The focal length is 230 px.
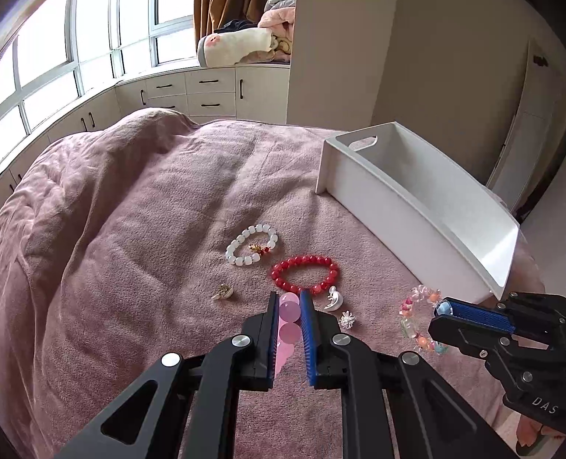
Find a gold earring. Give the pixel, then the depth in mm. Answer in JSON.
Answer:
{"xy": [223, 292], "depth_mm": 244}

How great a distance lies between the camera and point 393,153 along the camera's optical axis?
0.373 meters

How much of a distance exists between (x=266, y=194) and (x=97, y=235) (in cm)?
27.7

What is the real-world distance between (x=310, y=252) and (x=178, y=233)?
0.176 metres

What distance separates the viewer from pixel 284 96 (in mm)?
1155

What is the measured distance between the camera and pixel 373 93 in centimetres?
77.8

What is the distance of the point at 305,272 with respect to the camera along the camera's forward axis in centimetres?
27.4

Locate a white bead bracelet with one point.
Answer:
(251,246)

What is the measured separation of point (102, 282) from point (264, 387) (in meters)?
0.263

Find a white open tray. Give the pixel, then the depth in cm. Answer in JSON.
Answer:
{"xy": [412, 216], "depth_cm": 22.3}

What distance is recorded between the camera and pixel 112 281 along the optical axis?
0.215 m

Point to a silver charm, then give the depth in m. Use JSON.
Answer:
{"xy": [335, 298], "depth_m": 0.244}

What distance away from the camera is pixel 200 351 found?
198 mm

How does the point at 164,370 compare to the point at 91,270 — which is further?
the point at 91,270

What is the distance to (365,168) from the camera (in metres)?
0.248

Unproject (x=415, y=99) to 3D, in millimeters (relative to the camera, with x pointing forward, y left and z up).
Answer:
(776, -596, 605)

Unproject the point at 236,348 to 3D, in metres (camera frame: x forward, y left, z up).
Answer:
(0.073, 0.017, -0.043)

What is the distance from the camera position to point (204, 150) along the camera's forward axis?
1.301 ft

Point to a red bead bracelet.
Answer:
(305, 274)

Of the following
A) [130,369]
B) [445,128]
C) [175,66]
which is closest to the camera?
[130,369]

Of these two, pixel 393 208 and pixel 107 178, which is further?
pixel 107 178

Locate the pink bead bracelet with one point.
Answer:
(288, 331)
